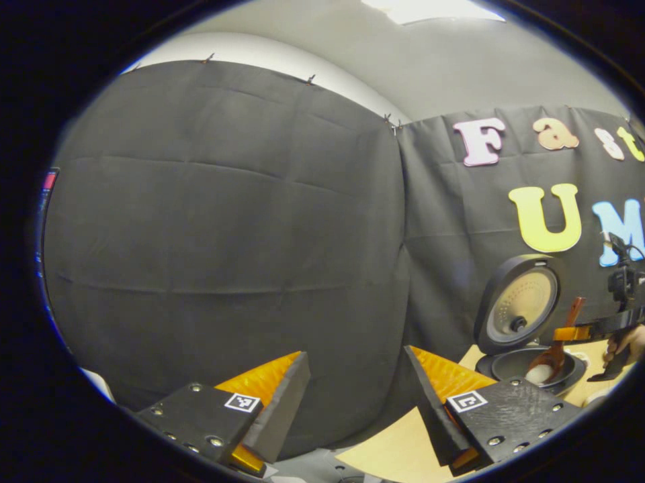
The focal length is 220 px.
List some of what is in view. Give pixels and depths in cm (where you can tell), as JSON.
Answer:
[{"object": "rice cooker", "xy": [517, 304], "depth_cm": 31.7}, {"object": "open pot", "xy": [511, 365]}, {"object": "spoon", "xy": [557, 349]}]

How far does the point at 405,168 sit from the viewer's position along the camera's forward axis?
1114 millimetres

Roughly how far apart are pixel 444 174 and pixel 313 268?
2.833ft

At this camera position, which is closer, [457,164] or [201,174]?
[201,174]

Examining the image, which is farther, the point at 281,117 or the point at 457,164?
the point at 457,164

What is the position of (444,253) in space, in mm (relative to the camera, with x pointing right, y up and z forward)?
(567, -63, 884)

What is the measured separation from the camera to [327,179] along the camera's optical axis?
833mm

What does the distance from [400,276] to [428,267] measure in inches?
6.06

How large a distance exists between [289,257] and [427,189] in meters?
0.812

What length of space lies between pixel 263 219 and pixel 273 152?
0.284 metres

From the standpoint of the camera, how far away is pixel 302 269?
708 millimetres

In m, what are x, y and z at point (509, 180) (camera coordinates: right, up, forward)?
(0.865, 0.343, 0.684)

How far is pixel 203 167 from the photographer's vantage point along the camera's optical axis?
54.6cm

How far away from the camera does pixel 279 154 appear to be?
0.713 m

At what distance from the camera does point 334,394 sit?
0.656 m

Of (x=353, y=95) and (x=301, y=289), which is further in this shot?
(x=353, y=95)

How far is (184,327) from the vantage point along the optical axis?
46.0 cm

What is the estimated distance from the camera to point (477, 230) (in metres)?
0.787
